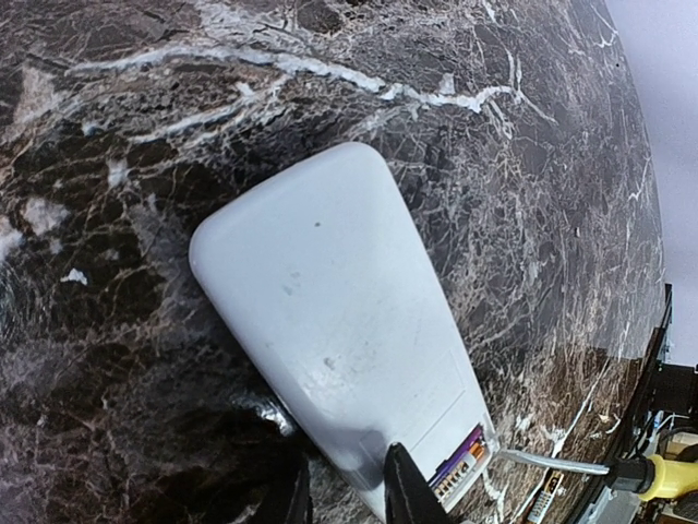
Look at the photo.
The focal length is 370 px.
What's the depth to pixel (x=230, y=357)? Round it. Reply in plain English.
It's roughly 9 centimeters from the lens.
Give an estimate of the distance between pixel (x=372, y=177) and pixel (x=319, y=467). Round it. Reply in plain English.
Estimated: 9 centimeters.
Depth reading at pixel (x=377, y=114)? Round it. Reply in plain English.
The depth is 11 centimeters.
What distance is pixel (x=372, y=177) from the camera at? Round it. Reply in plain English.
9 centimeters, roughly.
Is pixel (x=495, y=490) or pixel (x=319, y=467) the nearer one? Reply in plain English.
pixel (x=319, y=467)
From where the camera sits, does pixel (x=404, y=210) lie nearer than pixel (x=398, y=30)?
yes
